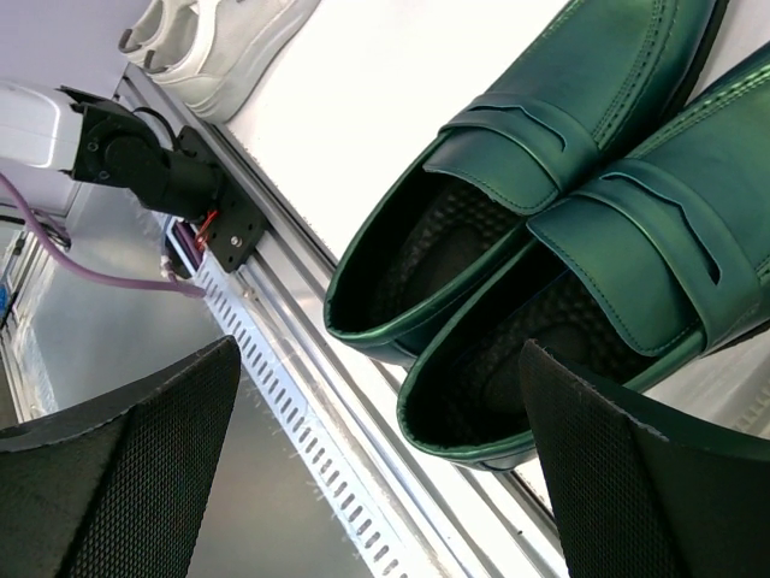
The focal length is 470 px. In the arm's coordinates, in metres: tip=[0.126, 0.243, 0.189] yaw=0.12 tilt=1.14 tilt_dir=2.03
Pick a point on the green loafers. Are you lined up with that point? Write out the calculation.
Green loafers: at (564, 218)
Going straight down, the gripper lands at: (549, 355)
Error right in the picture ≈ 0.038 m
Error up in the picture ≈ 0.057 m
Picture right, in the arm's axes = (cos(yaw), sin(yaw)) = (cos(0.12), sin(0.12)) = (0.993, 0.120)
Picture up, in the arm's axes = (-sin(yaw), cos(yaw)) = (-0.120, 0.993)
Move = error right × picture right + error up × picture up = 0.038 × (0.993, 0.120) + 0.057 × (-0.120, 0.993) = (0.031, 0.061) m
Goal = tip + move = (0.126, 0.243) + (0.031, 0.061) = (0.157, 0.304) m
Length of the move = √(0.031² + 0.061²) = 0.068 m
Lined up (within 0.02 m)? 0.068 ≥ 0.02, so no
